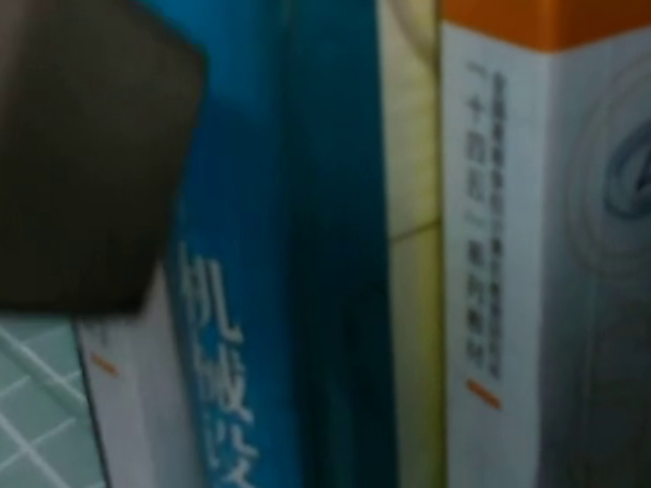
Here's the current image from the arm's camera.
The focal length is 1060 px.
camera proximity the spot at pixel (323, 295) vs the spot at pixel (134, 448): the spot at pixel (323, 295)
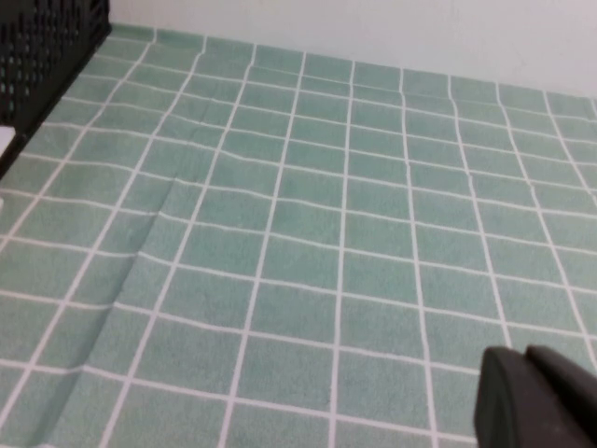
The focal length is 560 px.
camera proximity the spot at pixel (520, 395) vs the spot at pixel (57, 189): the spot at pixel (520, 395)
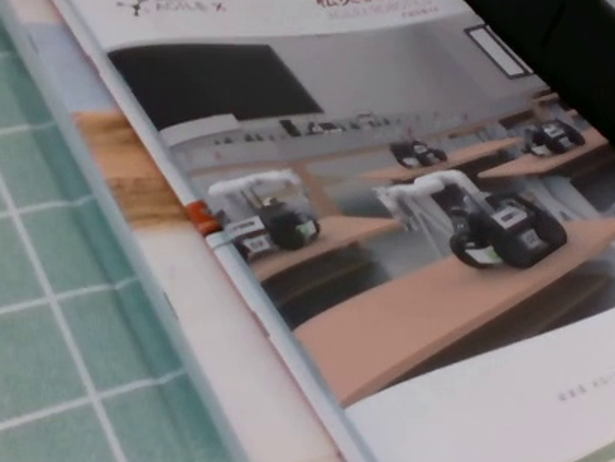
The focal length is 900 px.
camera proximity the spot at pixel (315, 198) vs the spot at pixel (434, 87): the spot at pixel (315, 198)
